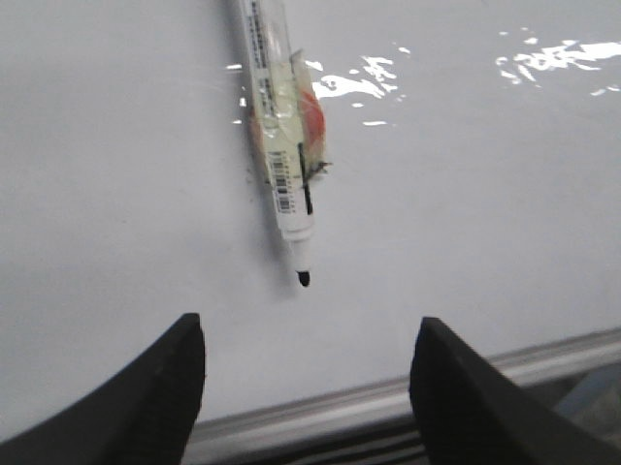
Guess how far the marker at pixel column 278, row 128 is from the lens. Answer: The marker at pixel column 278, row 128 sits about 175 millimetres away.
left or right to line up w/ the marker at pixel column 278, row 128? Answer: Left for the marker at pixel column 278, row 128.
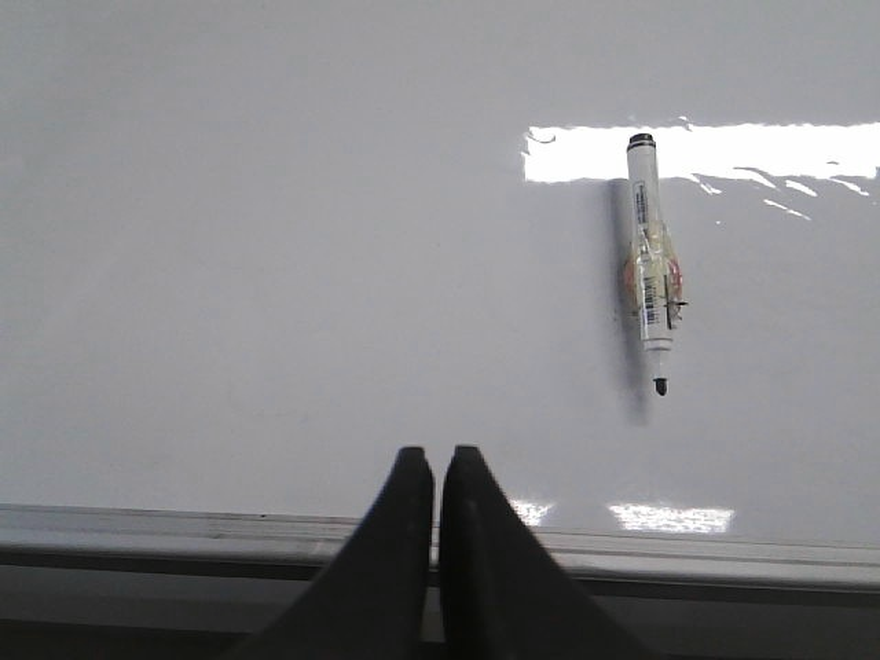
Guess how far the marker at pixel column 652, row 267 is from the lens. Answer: The marker at pixel column 652, row 267 sits about 335 millimetres away.
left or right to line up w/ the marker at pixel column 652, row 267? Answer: Right for the marker at pixel column 652, row 267.
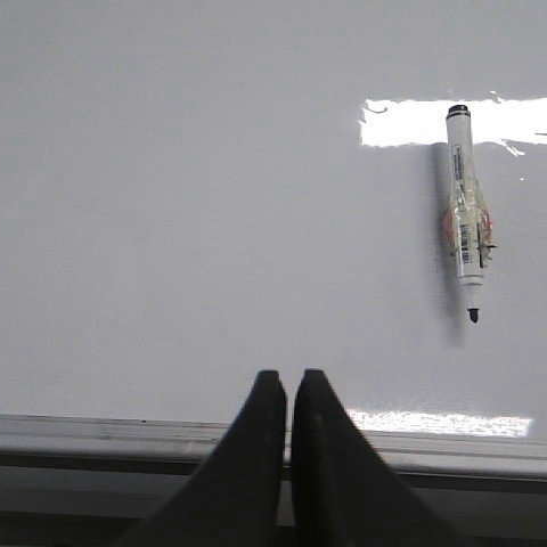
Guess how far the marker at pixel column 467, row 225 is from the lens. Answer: The marker at pixel column 467, row 225 sits about 333 millimetres away.
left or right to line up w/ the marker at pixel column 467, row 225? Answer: Right for the marker at pixel column 467, row 225.
